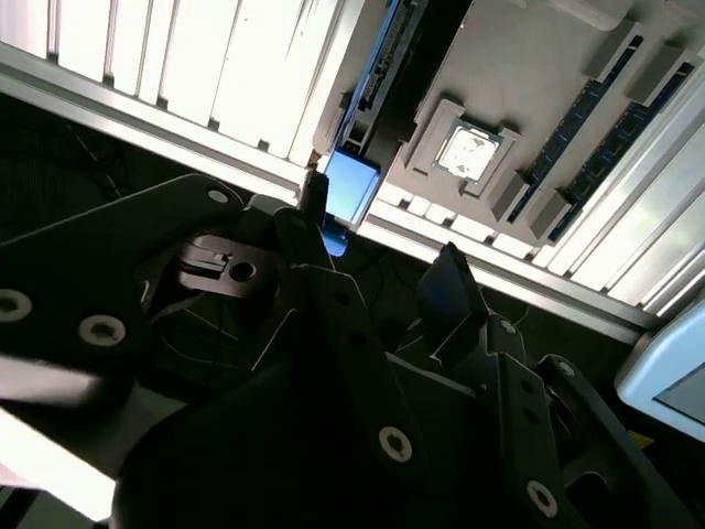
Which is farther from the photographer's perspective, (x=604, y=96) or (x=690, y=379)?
(x=690, y=379)

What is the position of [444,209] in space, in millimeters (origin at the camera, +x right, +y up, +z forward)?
(75, 42, 350)

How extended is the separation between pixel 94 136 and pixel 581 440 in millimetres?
1368

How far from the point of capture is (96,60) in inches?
12.01

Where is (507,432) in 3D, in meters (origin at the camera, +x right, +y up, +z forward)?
(0.028, -0.031, 0.078)

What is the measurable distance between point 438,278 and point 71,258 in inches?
4.20

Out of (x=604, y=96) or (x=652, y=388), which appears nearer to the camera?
(x=604, y=96)

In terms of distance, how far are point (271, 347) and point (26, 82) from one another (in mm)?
348

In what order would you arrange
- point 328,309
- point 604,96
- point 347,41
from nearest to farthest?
point 328,309, point 604,96, point 347,41

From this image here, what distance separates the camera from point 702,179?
12.91 inches

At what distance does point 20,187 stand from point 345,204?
1.462m

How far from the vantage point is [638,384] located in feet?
1.307

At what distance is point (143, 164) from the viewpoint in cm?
121.1

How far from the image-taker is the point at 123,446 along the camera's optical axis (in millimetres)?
61

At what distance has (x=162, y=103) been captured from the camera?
319mm

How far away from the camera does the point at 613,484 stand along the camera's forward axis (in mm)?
90

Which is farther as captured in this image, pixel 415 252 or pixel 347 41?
pixel 415 252

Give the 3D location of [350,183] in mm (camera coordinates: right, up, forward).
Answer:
(0, 32, 176)

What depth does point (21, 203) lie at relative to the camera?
1.287 metres

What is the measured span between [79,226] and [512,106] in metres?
0.291

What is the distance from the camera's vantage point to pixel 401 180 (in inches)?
13.12

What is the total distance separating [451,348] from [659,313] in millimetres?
376

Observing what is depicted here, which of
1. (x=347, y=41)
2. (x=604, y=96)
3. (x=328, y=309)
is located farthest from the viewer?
(x=347, y=41)
